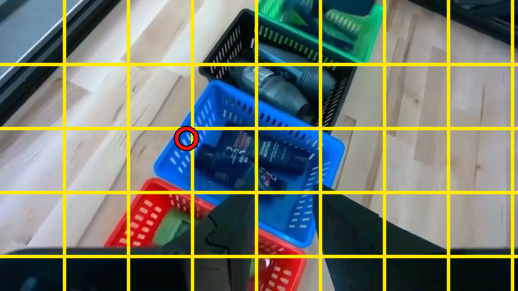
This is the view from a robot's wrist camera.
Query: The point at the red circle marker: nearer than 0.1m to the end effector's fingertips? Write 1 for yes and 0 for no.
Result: 0
